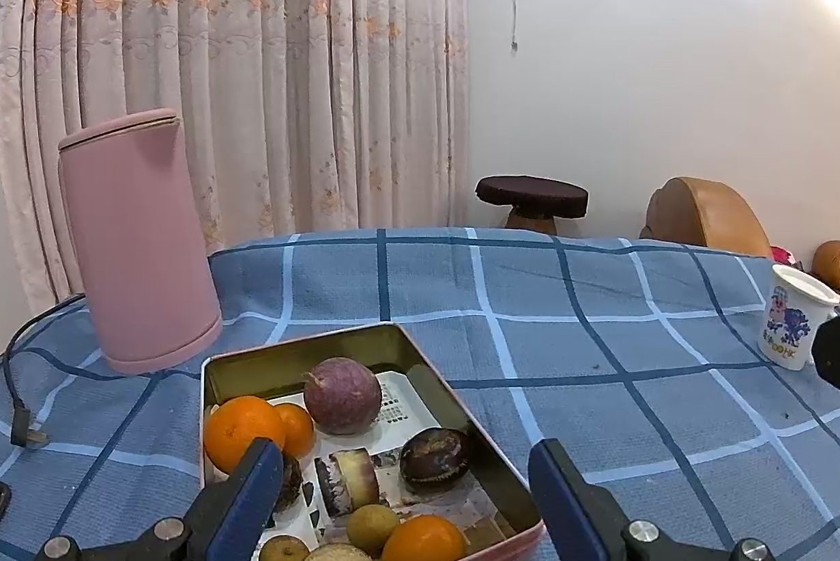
(1) To slide the pink kettle at (140, 240) toward the centre of the photo, which side of it should I push, right or left?
1: left
2: right
Solution: 1: left
(2) Suppose the picture is spun 180°: on which side of the pink kettle at (140, 240) does the purple round fruit at (342, 395) land, right or left?
1: left
2: right
Solution: 1: left
